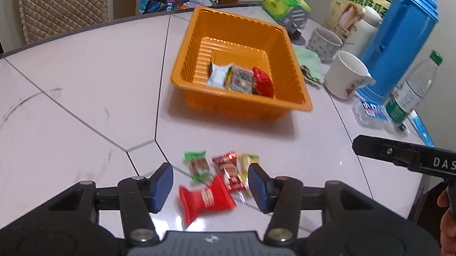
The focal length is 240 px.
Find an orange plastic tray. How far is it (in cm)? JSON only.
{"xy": [222, 38], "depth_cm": 52.5}
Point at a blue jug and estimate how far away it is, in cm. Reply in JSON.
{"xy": [387, 61], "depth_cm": 43.7}
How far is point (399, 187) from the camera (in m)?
0.349
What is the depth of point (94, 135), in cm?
30.7
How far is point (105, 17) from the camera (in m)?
0.987
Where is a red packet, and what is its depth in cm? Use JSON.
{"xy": [215, 197], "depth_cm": 26.0}
